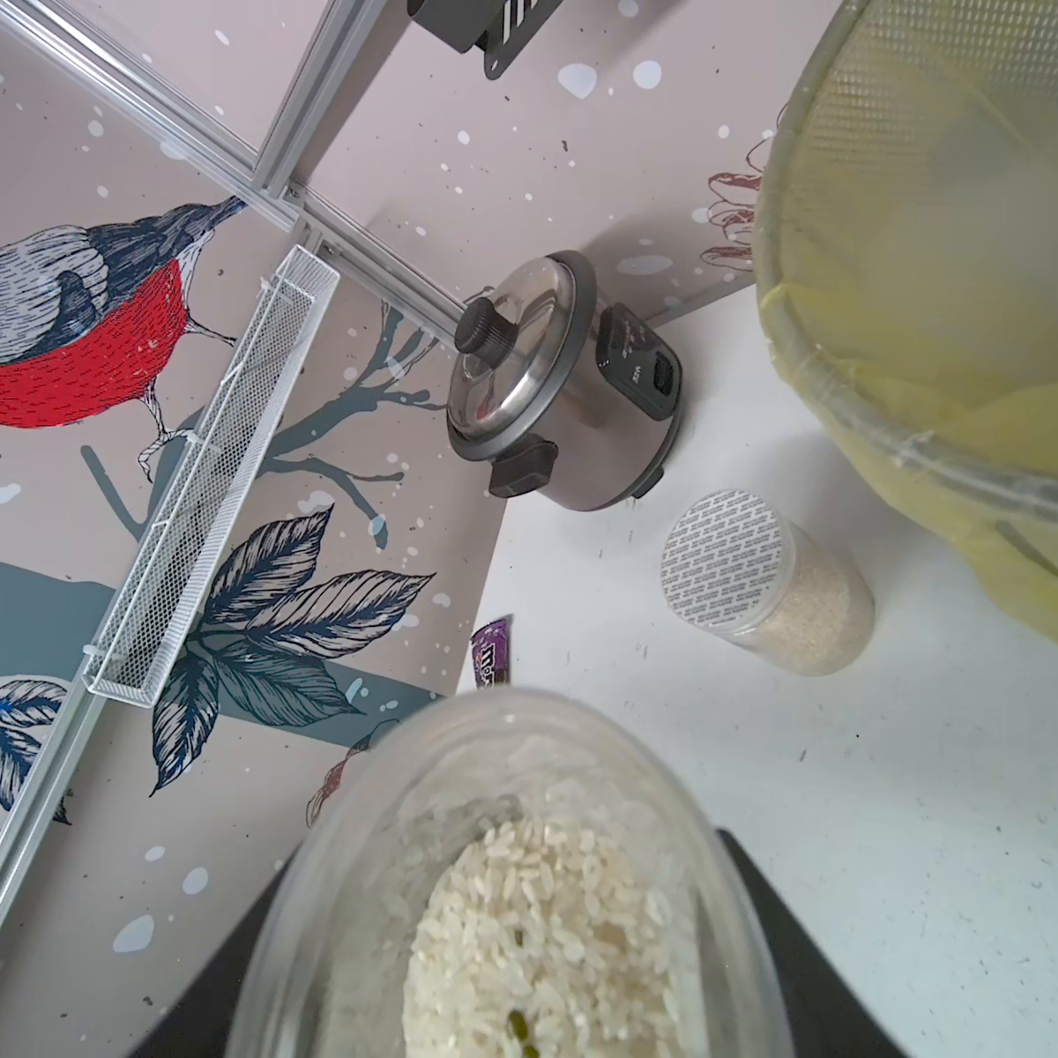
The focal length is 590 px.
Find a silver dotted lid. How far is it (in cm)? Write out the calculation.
Pixel: (726, 553)
Endpoints: (680, 616), (766, 502)
Apparent size = √((766 − 680)² + (616 − 502)²) = 143 px
Physical size ≈ 8.1 cm
Distance = focal length × physical size ÷ apparent size = 590 × 8.1 ÷ 143 = 33.4 cm
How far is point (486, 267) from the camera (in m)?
0.759
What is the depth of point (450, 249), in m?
0.747
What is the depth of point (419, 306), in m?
0.814
